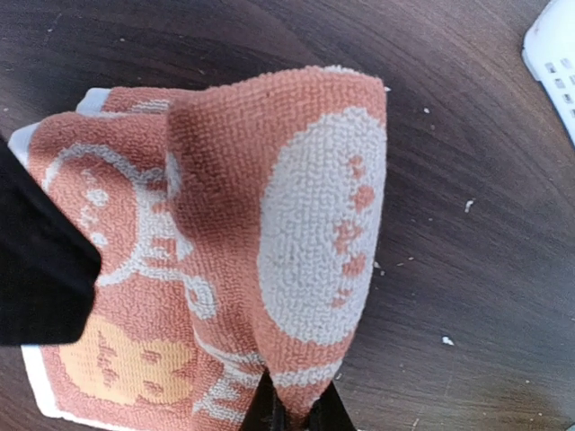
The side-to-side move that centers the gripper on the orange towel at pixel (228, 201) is 1.7 centimetres left.
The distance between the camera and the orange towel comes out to 7.1 centimetres.
